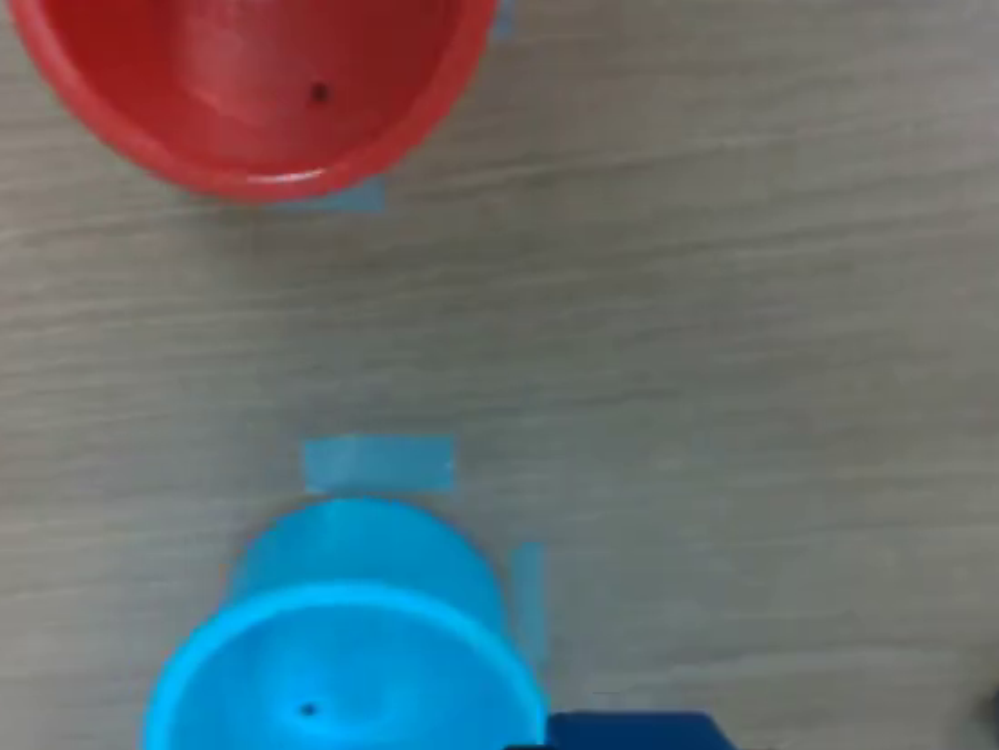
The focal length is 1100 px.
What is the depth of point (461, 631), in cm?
25.4
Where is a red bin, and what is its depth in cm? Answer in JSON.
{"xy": [253, 100], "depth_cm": 28.2}
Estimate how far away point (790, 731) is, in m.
0.35
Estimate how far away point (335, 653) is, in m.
0.34
